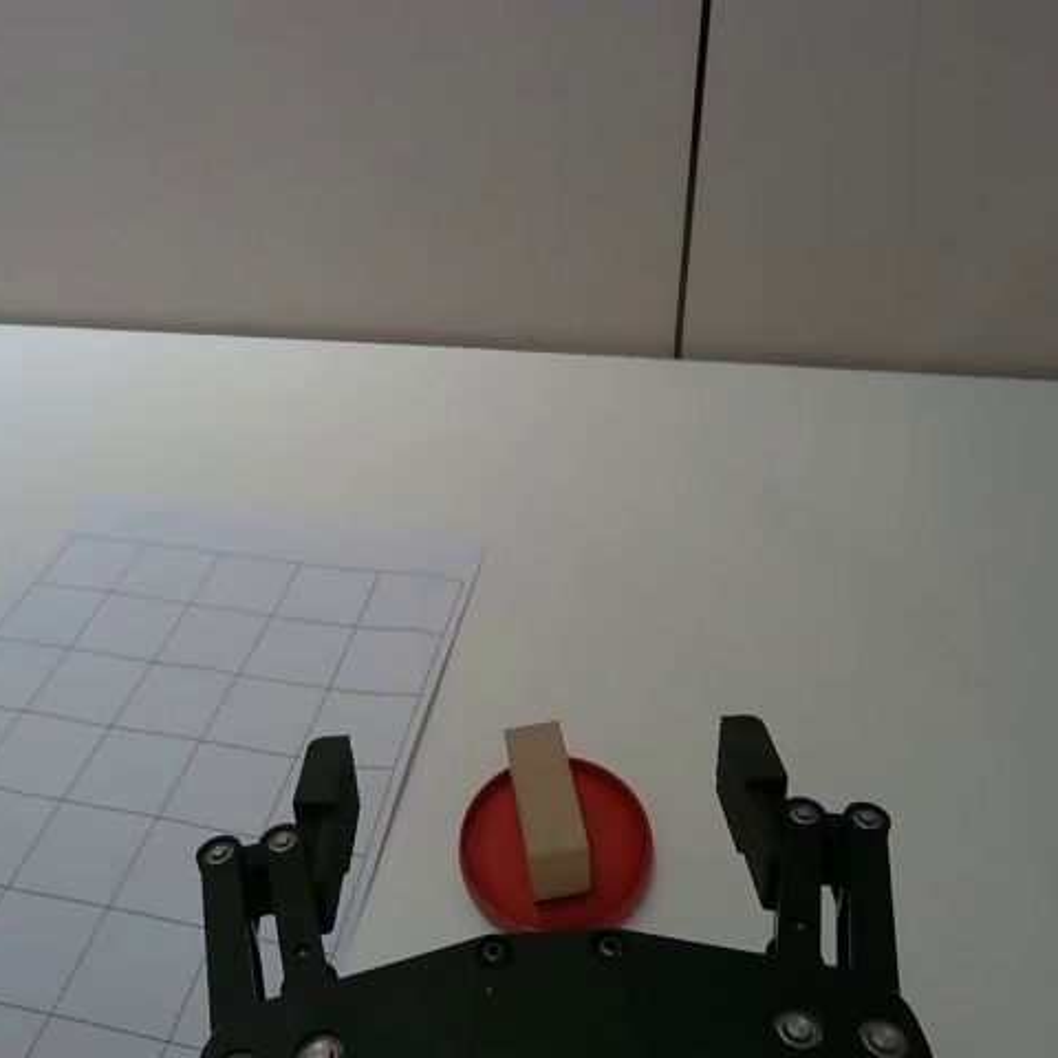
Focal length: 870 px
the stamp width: 0.02 m.
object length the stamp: 0.05 m.
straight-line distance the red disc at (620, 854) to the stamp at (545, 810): 0.04 m.
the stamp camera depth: 0.27 m.
